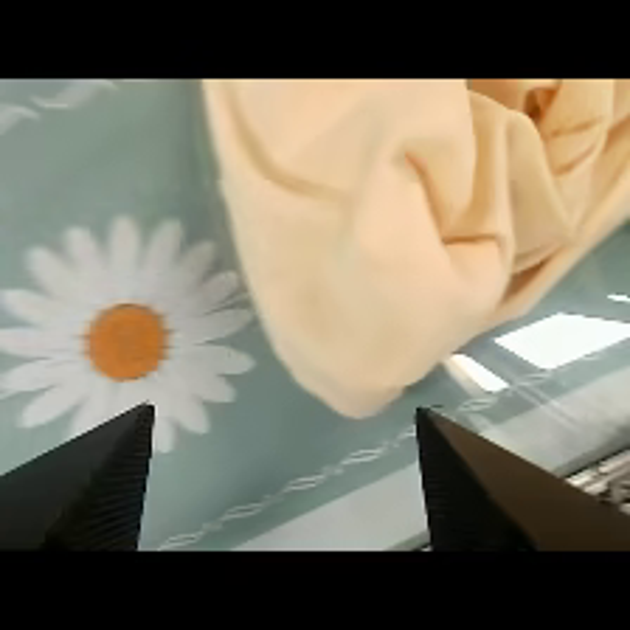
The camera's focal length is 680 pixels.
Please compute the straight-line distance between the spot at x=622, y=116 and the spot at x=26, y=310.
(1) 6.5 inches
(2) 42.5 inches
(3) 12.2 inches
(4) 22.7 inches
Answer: 3
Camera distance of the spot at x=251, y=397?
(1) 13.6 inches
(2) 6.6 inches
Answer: 1
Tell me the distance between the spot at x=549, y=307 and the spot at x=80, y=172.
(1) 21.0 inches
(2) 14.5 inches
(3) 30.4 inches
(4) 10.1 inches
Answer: 4
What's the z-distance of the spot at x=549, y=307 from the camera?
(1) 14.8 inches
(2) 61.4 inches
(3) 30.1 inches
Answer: 1
